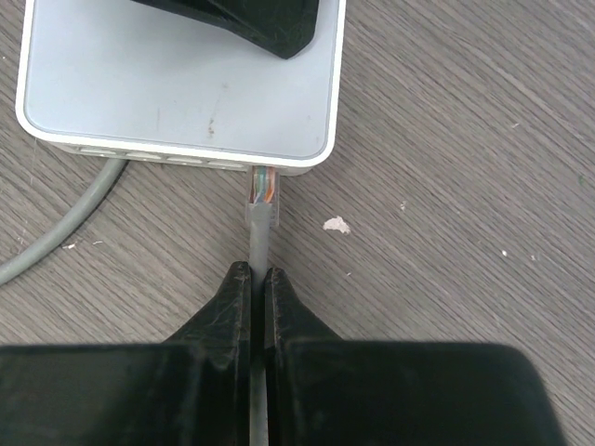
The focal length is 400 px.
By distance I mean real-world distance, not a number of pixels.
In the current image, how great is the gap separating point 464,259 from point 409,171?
0.041 m

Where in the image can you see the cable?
(258, 233)

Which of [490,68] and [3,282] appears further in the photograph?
[490,68]

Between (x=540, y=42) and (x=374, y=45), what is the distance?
0.068 m

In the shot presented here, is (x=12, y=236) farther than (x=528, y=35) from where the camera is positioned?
No

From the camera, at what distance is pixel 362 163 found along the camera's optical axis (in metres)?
0.162

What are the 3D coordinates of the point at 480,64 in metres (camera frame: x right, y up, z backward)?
(0.073, 0.064, -0.167)

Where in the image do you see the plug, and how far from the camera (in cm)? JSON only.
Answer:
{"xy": [262, 184], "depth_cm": 13.6}

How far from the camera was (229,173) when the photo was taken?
0.157m

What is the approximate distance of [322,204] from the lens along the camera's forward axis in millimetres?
160

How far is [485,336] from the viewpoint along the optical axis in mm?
164

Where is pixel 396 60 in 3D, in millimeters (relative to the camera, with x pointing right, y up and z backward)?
(39, 65, -164)

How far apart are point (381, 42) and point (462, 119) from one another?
0.147 feet

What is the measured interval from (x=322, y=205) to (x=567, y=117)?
10.6 centimetres

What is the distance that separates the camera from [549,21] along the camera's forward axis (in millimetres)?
170

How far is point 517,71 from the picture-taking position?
0.553 ft

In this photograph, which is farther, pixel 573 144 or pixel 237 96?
pixel 573 144

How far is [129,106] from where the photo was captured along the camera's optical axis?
125 millimetres

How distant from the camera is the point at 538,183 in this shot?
0.168 metres
